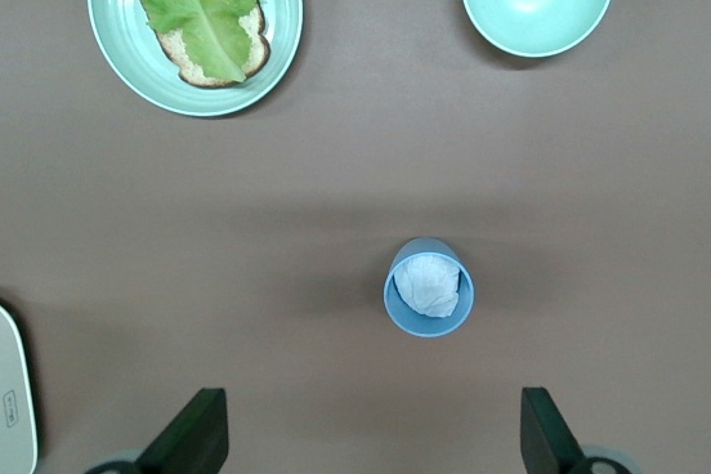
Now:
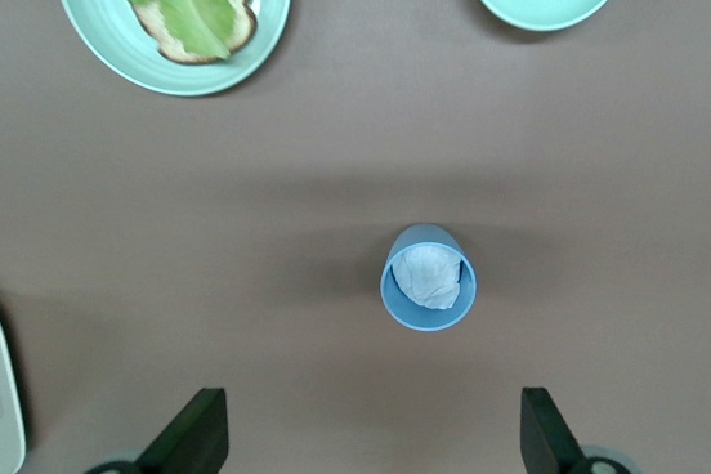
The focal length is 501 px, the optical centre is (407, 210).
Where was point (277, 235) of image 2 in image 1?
[286, 247]
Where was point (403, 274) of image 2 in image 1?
[405, 285]
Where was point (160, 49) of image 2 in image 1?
[180, 74]
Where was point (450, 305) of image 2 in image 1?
[449, 313]
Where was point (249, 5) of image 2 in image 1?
[263, 34]
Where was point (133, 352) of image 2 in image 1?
[145, 360]
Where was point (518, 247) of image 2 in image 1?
[514, 260]
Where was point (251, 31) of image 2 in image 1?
[265, 57]
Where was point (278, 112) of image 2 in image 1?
[289, 132]
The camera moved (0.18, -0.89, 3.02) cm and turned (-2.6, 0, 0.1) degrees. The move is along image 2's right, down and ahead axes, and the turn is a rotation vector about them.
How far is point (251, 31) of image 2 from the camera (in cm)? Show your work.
Match in image 1: (265, 57)
Lens distortion: small
Without the rotation = (265, 57) rotated by (2.6, 0, -0.1) degrees = (263, 32)
Parallax in x = 263 - 251 = 12 px
Pixels from centre = 263 - 407 = -144 px
Depth = (focal length * move right - pixels from centre * move ahead) / parallax = (501 * 0.18 - (-144) * 3.02) / 12 = (90.18 - (-434.88)) / 12 = 525.06 / 12 = 43.8 cm
